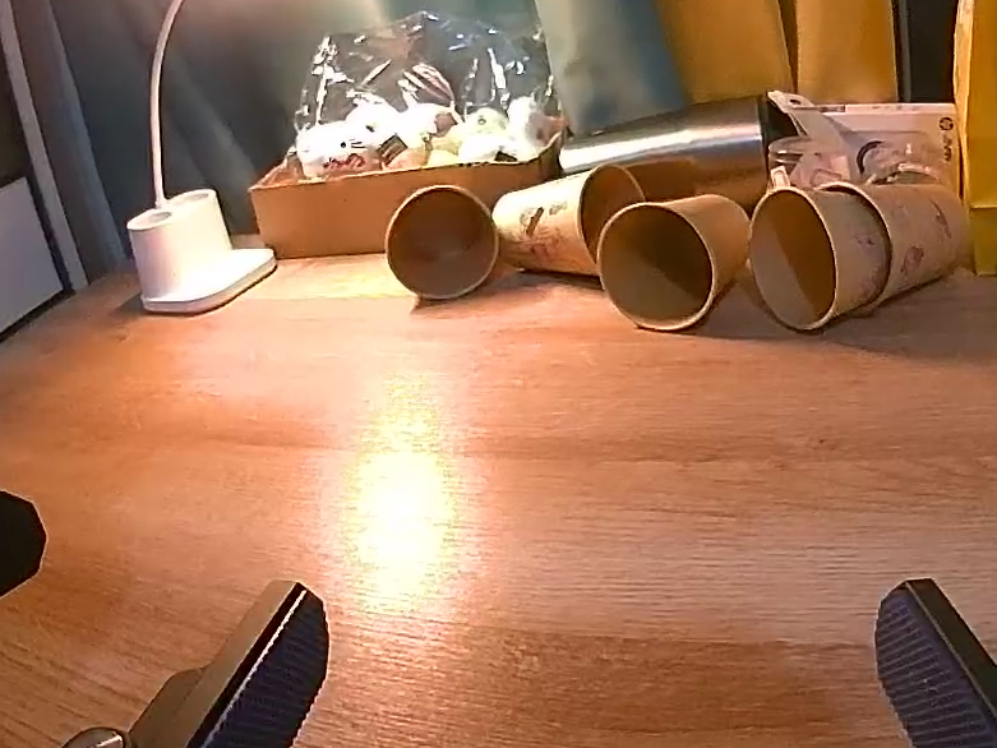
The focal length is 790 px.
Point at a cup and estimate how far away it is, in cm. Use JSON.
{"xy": [665, 257], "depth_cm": 43.5}
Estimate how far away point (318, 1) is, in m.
0.602
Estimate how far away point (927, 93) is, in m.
0.558
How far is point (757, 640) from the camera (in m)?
0.229
